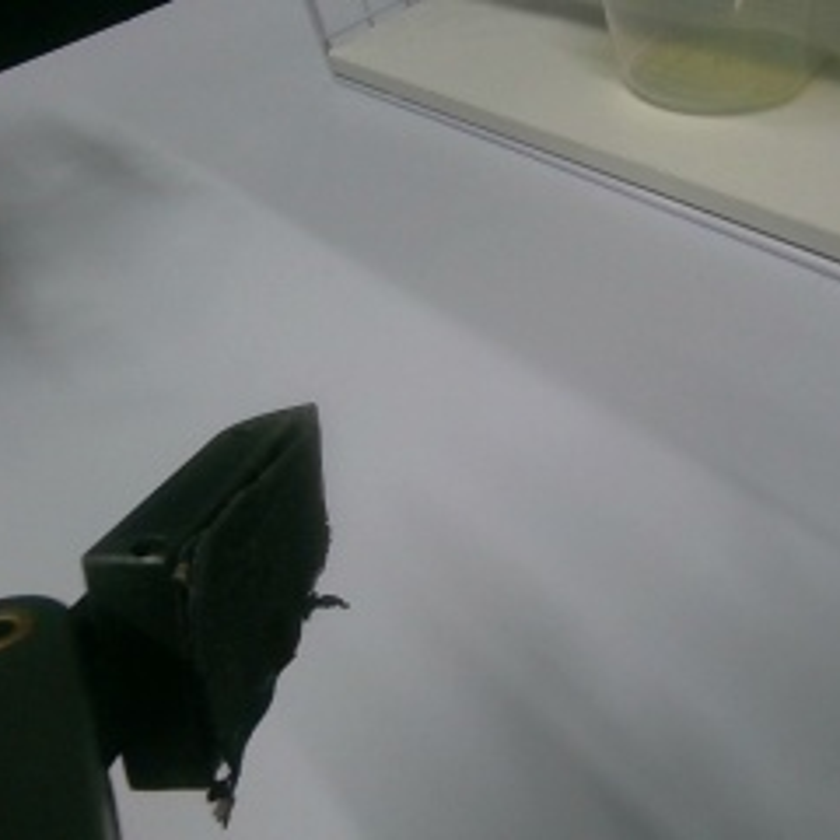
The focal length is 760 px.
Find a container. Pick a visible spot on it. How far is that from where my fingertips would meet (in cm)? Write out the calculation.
Where the fingertips would meet: pixel (586, 478), depth ≈ 11.2 cm
Container: pixel (715, 57), depth ≈ 25.1 cm
Ahead = object depth − fingertip depth = 25.1 − 11.2 = 13.9 cm
Right of the fingertips ≈ 5.4 cm
Down from the fingertips ≈ -12.9 cm
Straight-line distance = √(ahead² + right² + down²) = √(13.9² + 5.4² + (-12.9)²) = 19.7 cm
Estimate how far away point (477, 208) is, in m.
0.282
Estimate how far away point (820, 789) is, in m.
0.139
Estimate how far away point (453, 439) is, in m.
0.210
